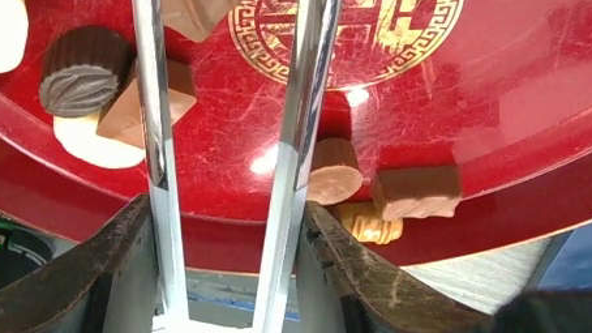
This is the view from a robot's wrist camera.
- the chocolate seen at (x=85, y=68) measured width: 2.6 cm
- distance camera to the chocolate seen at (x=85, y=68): 17.1 cm
